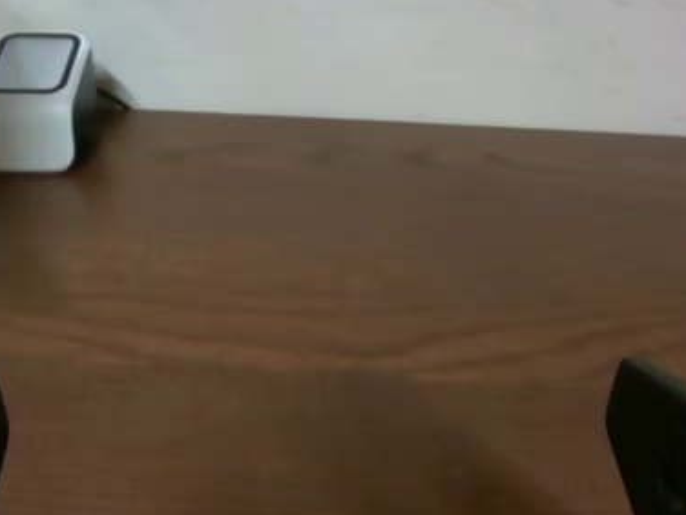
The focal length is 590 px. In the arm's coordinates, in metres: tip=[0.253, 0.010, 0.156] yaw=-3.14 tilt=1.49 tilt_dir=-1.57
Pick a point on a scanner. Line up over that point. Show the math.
Scanner: at (31, 103)
Spot straight below the gripper: below the image
Offset right in the image ≈ -0.210 m
Offset up in the image ≈ 0.377 m
Image right, in the arm's axes = (cos(yaw), sin(yaw)) = (cos(-3.14), sin(-3.14)) = (-1.000, -0.002)
Image up, in the arm's axes = (-sin(yaw), cos(yaw)) = (0.002, -1.000)
Move = offset right × image right + offset up × image up = -0.210 × (-1.000, -0.002) + 0.377 × (0.002, -1.000) = (0.211, -0.377) m
Target = tip + move = (0.253, 0.010) + (0.211, -0.377) = (0.464, -0.367) m
Distance to move = √(0.211² + (-0.377)²) = 0.432 m
Lined up before moving (within 0.02 m)? 0.432 ≥ 0.02, so no
